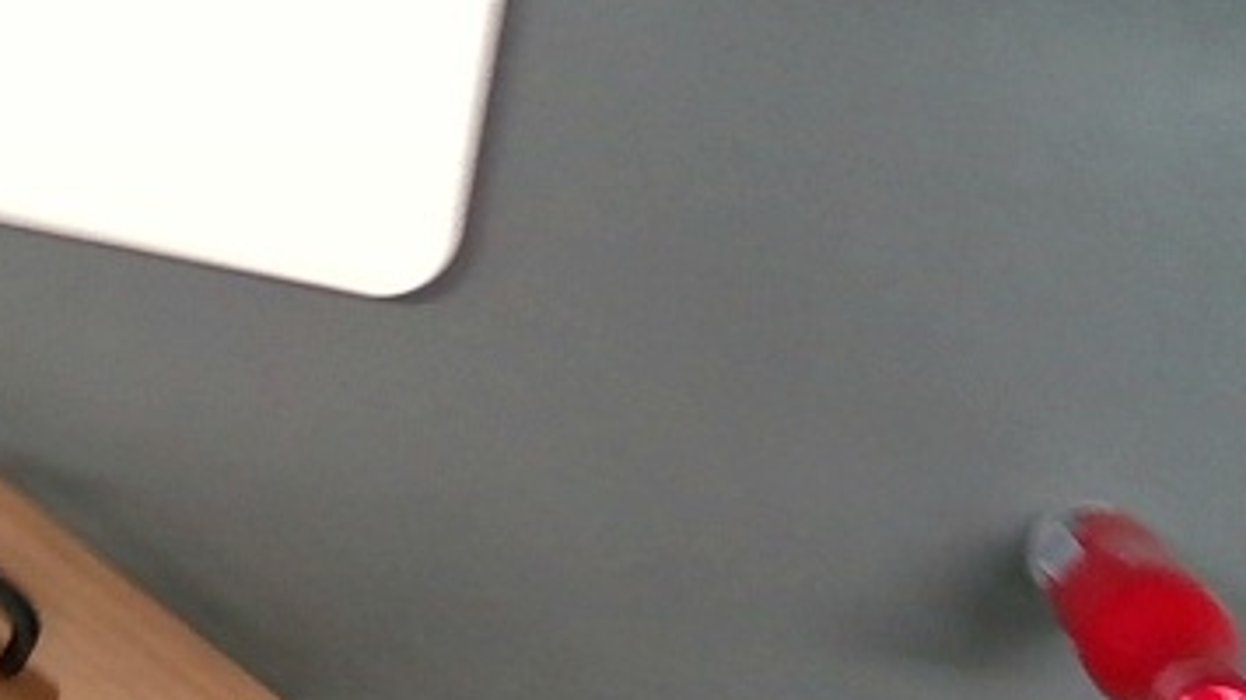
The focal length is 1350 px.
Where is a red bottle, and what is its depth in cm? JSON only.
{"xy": [1156, 638], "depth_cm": 44.9}
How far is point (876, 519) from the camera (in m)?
0.603
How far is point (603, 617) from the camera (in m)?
0.639
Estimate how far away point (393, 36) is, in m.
0.599
